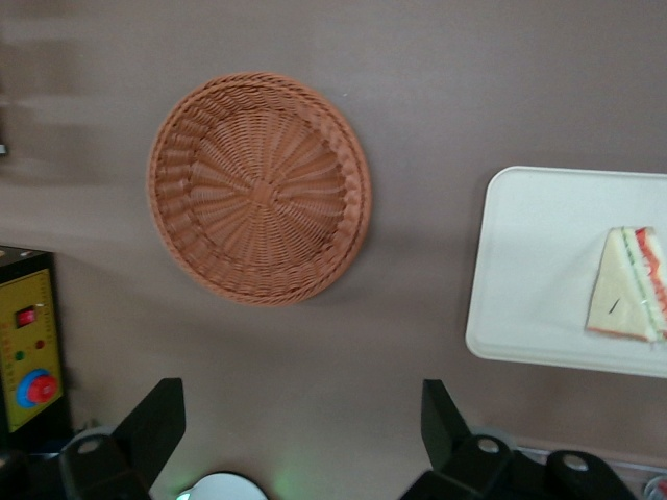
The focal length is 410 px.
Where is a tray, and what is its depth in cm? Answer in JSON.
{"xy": [549, 218], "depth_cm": 51.5}
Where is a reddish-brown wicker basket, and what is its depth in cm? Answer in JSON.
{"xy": [261, 182], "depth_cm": 54.2}
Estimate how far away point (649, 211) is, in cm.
49.6
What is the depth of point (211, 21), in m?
0.513
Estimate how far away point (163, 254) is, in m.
0.607
